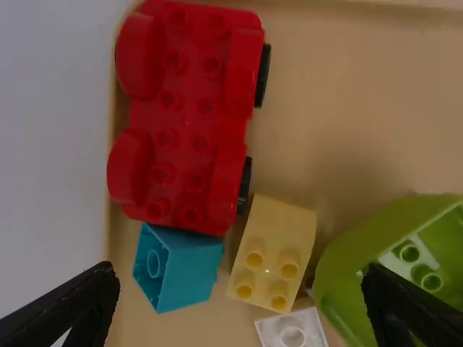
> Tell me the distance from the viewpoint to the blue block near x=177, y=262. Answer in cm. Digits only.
12.4
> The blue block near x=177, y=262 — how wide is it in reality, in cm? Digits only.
4.2
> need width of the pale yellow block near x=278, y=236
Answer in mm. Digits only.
32
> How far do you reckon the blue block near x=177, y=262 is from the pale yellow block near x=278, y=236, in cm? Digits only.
4.7
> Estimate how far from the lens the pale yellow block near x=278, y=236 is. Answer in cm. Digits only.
12.9
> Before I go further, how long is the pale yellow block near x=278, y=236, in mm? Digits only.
50
